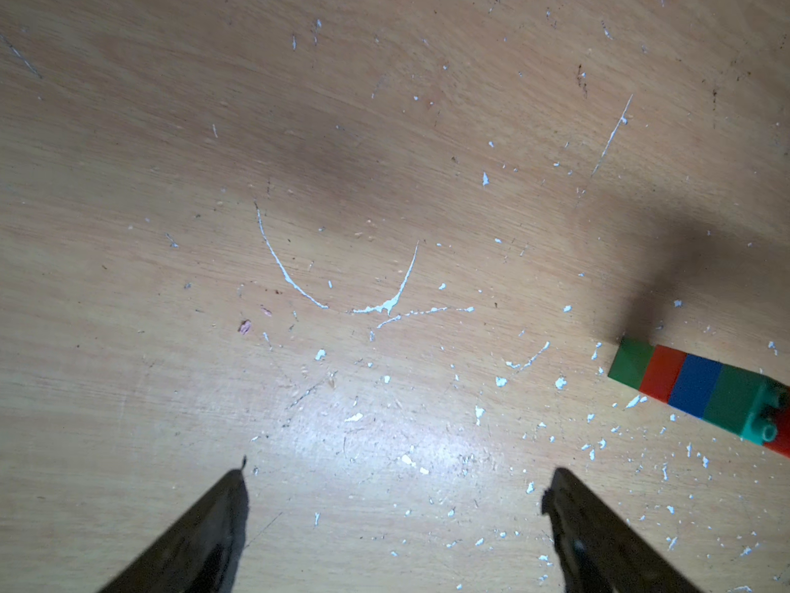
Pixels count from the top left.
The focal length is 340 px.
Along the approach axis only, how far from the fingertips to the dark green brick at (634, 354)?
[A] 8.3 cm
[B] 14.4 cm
B
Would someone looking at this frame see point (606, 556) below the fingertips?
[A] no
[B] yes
B
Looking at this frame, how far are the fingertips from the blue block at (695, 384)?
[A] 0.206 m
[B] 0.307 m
A
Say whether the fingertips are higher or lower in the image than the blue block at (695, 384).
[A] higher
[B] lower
B
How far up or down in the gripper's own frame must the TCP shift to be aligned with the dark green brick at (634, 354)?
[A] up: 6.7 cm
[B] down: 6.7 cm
B
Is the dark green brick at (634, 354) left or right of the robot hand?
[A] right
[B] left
A
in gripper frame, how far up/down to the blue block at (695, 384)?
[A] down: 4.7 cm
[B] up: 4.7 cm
A
